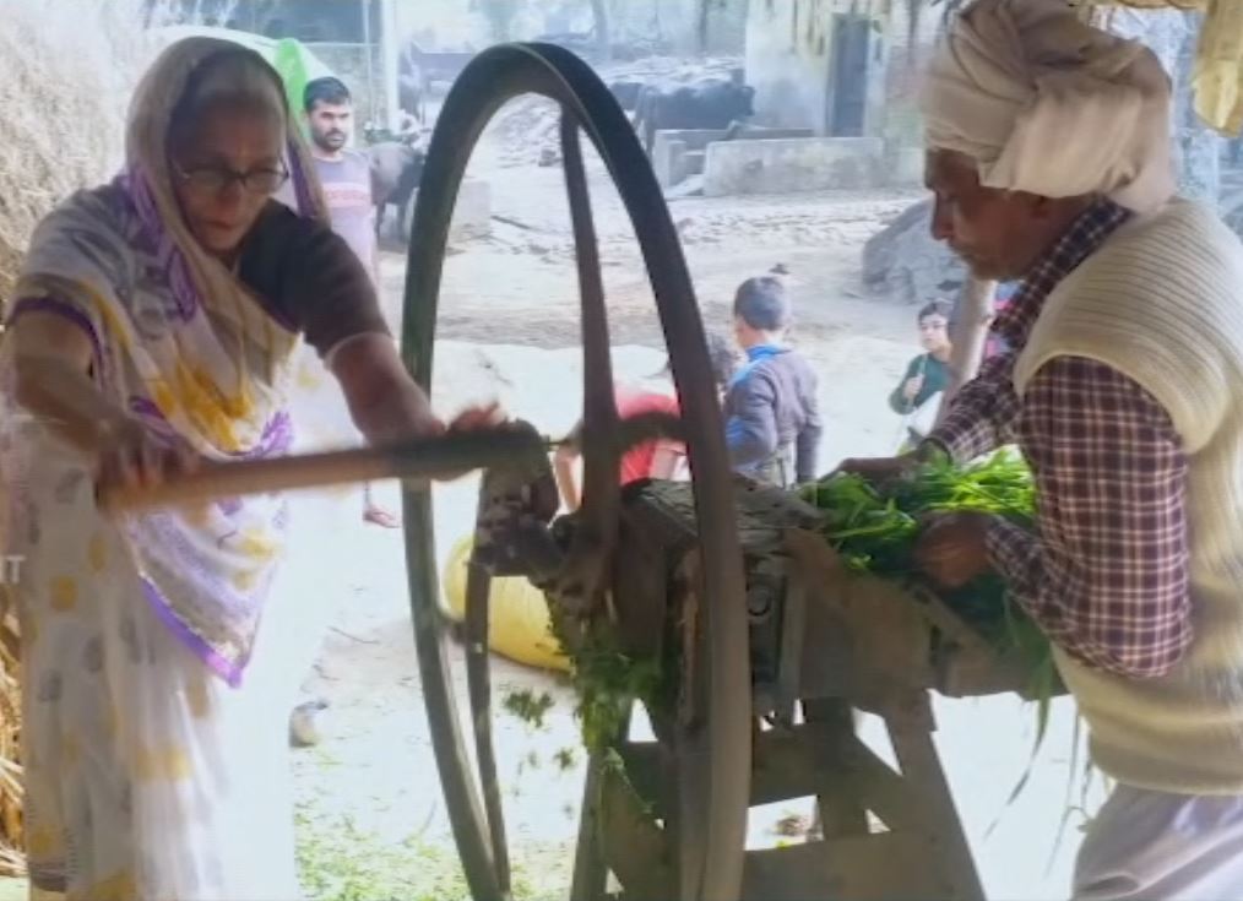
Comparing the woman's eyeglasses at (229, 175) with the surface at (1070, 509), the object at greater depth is the woman's eyeglasses at (229, 175).
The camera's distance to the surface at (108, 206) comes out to nine feet.
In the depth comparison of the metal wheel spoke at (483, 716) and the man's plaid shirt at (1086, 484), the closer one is the man's plaid shirt.
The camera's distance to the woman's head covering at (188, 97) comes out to eight feet.
